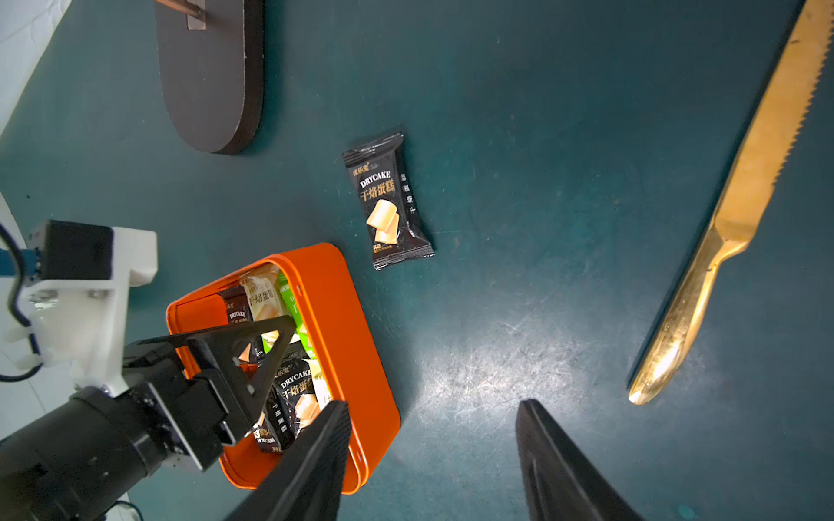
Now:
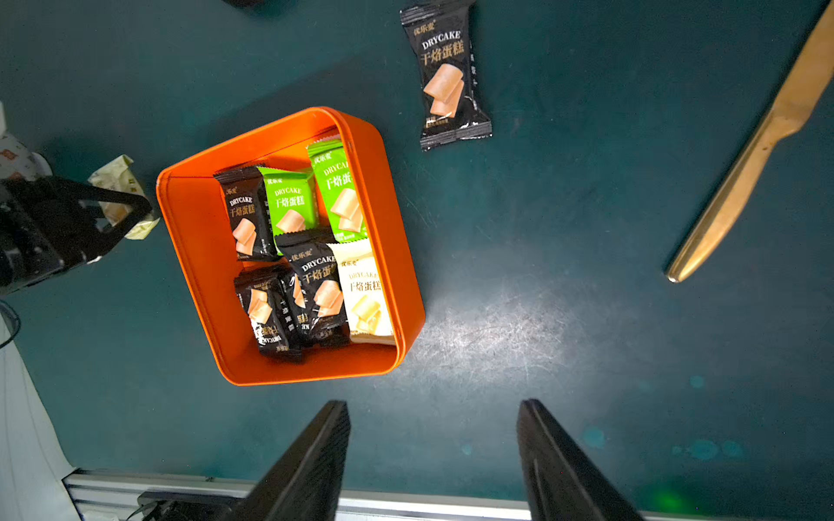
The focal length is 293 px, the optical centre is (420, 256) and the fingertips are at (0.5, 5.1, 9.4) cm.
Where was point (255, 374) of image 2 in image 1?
[257, 472]
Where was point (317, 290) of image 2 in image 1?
[295, 404]
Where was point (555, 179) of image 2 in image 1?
[499, 293]
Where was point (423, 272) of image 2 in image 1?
[394, 378]
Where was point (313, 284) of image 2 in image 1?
[291, 400]
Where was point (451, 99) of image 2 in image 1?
[390, 229]
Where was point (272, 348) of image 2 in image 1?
[269, 448]
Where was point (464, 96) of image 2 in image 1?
[401, 227]
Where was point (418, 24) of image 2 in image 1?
[356, 166]
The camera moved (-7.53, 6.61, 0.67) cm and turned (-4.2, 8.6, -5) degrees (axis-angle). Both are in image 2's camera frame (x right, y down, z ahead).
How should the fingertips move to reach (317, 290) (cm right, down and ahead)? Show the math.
In image 1: (295, 404)
Lens distortion: small
Without the rotation = (295, 404) rotated by (4.2, -8.6, 5) degrees = (232, 375)
Shift in x = 232 - 317 = -85 px
Pixels from centre = 232 - 420 = -188 px
Depth = (focal length * move right - pixels from centre * move ahead) / shift = (293 * (-7.53) - (-188) * 0.67) / (-85) = (-2206.29 - (-125.96)) / (-85) = -2080.33 / (-85) = 24.5 cm
Right of the camera: about -8.7 cm
Down from the camera: about 2.6 cm
Offset = (right, down, depth) - fingertips = (-8.7, 2.6, 24.5) - (0.5, 5.1, 9.4) = (-9.2, -2.5, 15.1) cm
Would closing now pinch that exact spot? no
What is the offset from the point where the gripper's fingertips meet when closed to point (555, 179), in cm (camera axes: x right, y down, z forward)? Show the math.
In image 1: (499, 293)
Lens distortion: small
Without the rotation = (499, 293) rotated by (4.2, -8.6, 5) degrees = (451, 275)
Shift in x = 451 - 555 = -104 px
Pixels from centre = 451 - 420 = 31 px
Depth = (focal length * move right - pixels from centre * move ahead) / shift = (293 * (-7.53) - 31 * 0.67) / (-104) = (-2206.29 - 20.77) / (-104) = -2227.06 / (-104) = 21.4 cm
Right of the camera: about 9.8 cm
Down from the camera: about -5.3 cm
Offset = (right, down, depth) - fingertips = (9.8, -5.3, 21.4) - (0.5, 5.1, 9.4) = (9.3, -10.4, 12.0) cm
Would closing now pinch that exact spot? no
